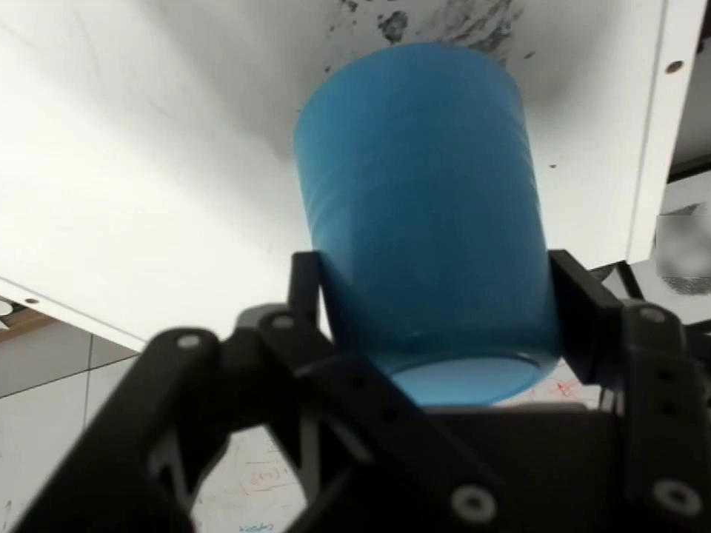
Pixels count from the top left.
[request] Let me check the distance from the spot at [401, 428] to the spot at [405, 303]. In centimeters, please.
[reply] 5.1cm
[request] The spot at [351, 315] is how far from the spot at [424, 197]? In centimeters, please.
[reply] 3.5cm
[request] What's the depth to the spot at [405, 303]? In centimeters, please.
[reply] 12.9cm
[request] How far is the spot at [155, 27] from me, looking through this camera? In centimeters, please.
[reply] 17.9cm
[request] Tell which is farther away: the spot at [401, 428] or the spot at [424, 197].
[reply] the spot at [424, 197]
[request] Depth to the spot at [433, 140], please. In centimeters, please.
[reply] 14.0cm
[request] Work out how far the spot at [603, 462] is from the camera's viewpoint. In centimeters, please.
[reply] 8.6cm
